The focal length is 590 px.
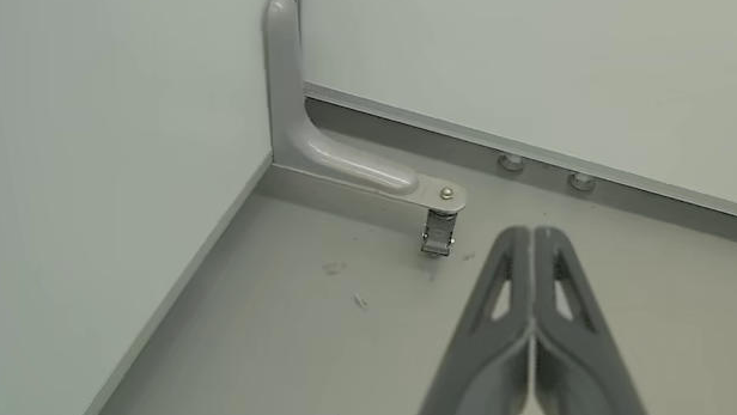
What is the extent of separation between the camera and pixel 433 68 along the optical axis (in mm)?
678

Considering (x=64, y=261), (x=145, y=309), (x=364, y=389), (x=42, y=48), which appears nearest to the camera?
(x=42, y=48)

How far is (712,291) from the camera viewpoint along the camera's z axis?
2.174 ft

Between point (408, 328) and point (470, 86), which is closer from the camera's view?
point (408, 328)

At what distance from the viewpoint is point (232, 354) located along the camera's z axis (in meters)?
0.582

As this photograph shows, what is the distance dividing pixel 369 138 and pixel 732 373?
21.39 inches

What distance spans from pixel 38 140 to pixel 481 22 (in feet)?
1.434

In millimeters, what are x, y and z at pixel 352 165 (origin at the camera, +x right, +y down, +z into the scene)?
(-14, -45, 637)

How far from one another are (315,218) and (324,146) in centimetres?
10.4

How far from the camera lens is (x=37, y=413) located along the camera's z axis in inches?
15.47

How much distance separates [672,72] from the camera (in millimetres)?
585

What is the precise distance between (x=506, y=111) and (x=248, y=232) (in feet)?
1.064

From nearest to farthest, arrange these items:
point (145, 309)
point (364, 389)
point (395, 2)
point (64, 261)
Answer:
point (64, 261)
point (145, 309)
point (364, 389)
point (395, 2)

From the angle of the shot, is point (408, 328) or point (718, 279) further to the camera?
point (718, 279)

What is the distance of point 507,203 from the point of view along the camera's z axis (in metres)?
0.746

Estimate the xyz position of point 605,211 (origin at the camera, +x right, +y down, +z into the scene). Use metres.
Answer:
(0.321, 0.004, 0.750)

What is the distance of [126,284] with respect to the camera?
451mm

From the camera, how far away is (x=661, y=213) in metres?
0.756

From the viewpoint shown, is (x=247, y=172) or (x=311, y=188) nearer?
(x=247, y=172)

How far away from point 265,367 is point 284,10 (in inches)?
12.69

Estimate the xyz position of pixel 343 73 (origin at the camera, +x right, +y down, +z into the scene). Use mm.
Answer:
(-26, -160, 721)

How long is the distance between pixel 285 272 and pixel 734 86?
52.9 centimetres

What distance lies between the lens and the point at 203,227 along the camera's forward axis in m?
0.546
